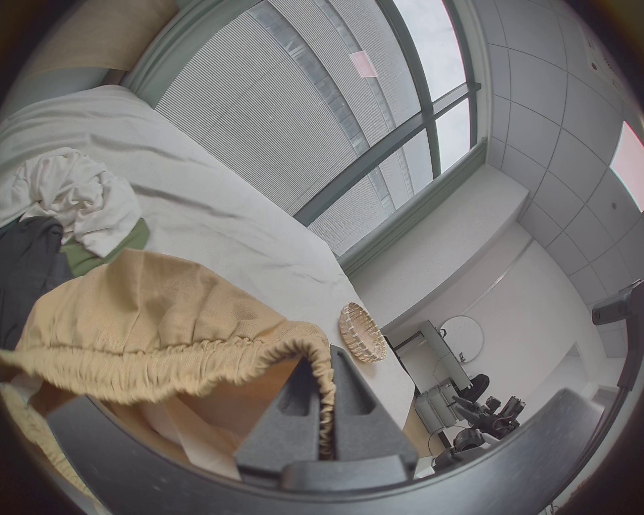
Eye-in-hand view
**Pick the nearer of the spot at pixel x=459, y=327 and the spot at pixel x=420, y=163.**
spot at pixel x=420, y=163

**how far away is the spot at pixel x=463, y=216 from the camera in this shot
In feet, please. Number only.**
5.9

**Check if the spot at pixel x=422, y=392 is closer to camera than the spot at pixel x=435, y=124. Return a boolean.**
False

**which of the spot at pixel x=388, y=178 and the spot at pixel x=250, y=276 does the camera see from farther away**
spot at pixel x=388, y=178

